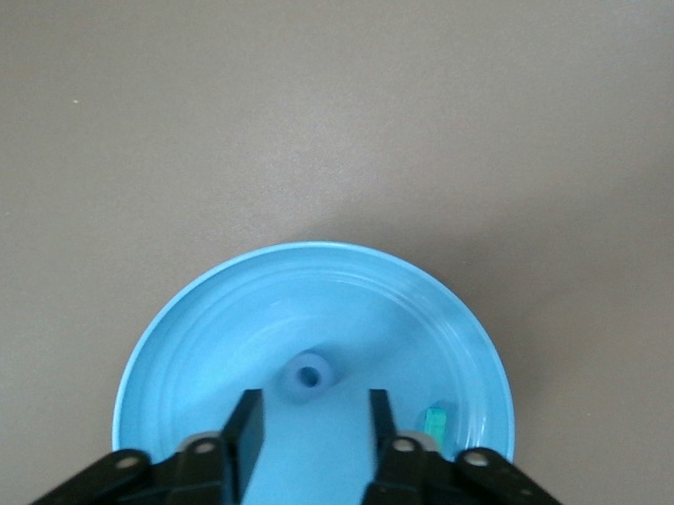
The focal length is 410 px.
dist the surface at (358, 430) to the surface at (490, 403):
7.1 centimeters
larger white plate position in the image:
Not in frame
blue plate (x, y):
(189, 327)
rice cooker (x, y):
No rice cooker in view
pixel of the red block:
Can't see any red block
